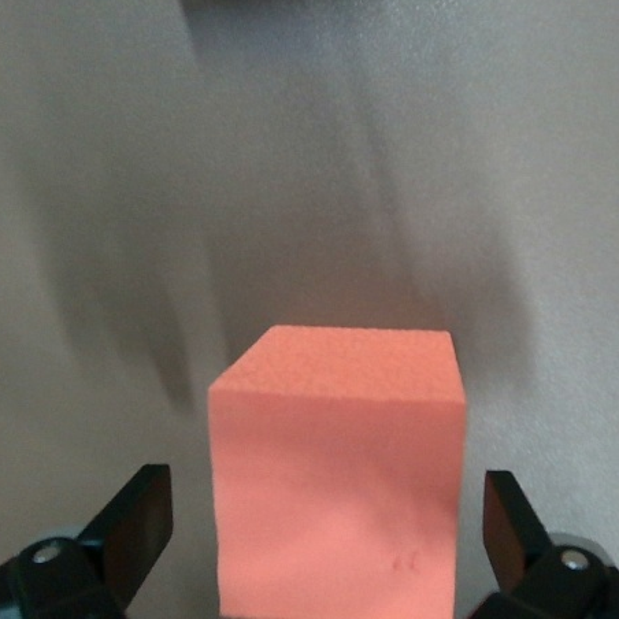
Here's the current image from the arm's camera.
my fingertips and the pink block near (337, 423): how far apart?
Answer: Approximately 5.4 cm.
